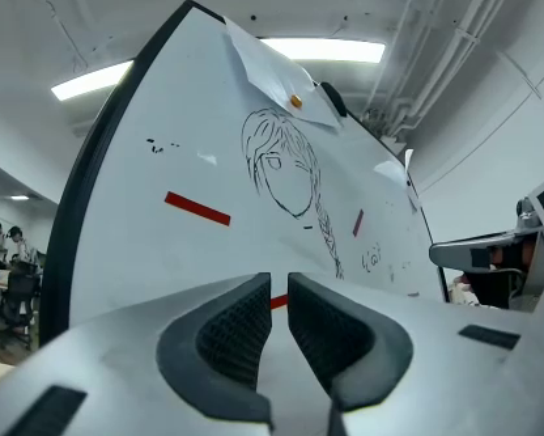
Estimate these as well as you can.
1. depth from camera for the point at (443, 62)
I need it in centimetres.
Approx. 119.3 cm.
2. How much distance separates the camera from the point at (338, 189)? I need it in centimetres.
Approx. 34.9 cm.
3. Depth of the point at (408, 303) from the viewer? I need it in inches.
Approx. 2.9 in.
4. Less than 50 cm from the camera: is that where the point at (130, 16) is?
No.
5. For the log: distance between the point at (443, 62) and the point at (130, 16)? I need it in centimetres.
Approx. 347.7 cm.
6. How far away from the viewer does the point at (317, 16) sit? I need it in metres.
Approx. 1.454 m.
